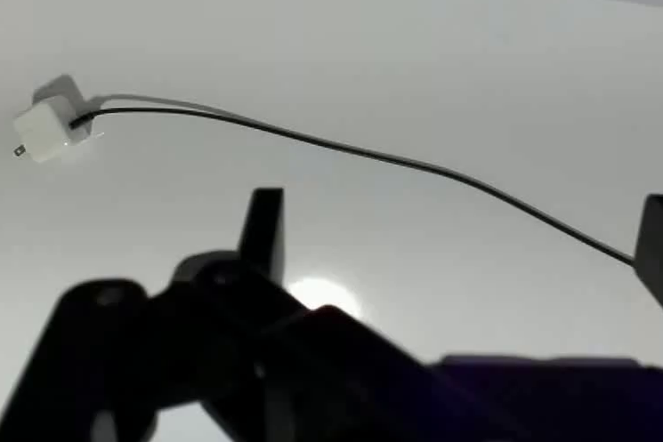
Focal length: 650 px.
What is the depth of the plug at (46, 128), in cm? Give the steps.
Real size ≈ 5.7 cm
Endpoints: (17, 146), (75, 111)
Size in pixels = sqrt((75 - 17)^2 + (146 - 111)^2) = 68 px
Distance = focal length * real size / size in pixels = 650 * 5.7 / 68 = 54.5 cm
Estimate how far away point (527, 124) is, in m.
0.48
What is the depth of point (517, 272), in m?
0.51
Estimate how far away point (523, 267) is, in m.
0.51
